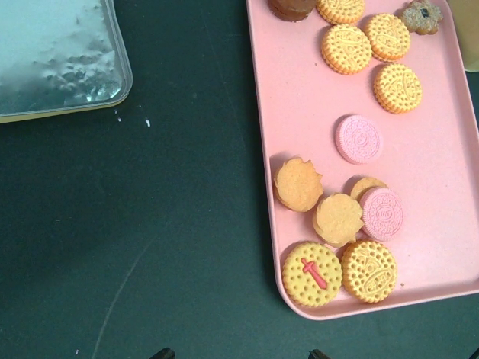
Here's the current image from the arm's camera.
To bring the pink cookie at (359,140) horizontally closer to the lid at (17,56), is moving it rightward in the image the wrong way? yes
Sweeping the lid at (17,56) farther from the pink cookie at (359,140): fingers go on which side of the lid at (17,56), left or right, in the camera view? right
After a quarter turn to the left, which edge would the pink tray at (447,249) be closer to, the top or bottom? top
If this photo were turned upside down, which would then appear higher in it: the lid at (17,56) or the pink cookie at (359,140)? the pink cookie
